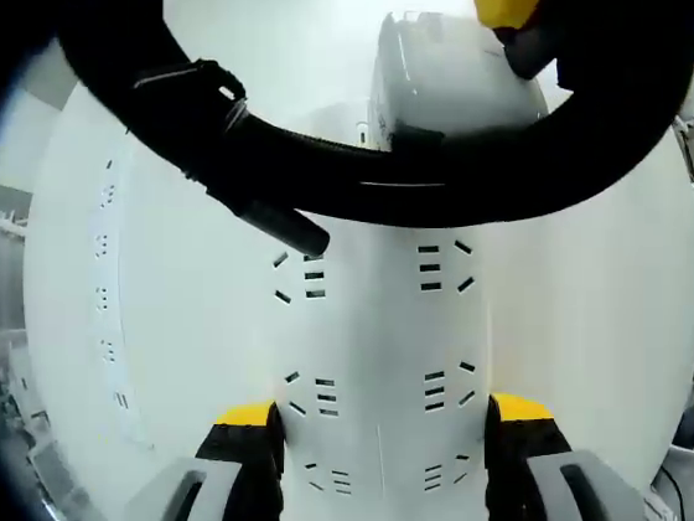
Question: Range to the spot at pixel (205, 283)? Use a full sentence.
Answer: Along the camera's viewing axis, the spot at pixel (205, 283) is 5.2 inches out.

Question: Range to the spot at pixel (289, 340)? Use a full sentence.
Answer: Along the camera's viewing axis, the spot at pixel (289, 340) is 3.6 inches out.

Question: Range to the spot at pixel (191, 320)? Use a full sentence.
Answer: Along the camera's viewing axis, the spot at pixel (191, 320) is 5.2 inches out.

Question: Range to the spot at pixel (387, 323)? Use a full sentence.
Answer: Along the camera's viewing axis, the spot at pixel (387, 323) is 3.3 inches out.

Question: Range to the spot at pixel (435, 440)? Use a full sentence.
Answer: Along the camera's viewing axis, the spot at pixel (435, 440) is 3.1 inches out.

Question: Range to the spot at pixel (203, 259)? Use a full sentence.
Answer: Along the camera's viewing axis, the spot at pixel (203, 259) is 5.2 inches out.

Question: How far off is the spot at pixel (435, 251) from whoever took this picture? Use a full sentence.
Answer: From the viewpoint of this photo, the spot at pixel (435, 251) is 3.4 inches away.

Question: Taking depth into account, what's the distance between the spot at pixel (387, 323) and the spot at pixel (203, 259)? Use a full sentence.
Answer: The distance of the spot at pixel (387, 323) from the spot at pixel (203, 259) is about 4.3 inches.

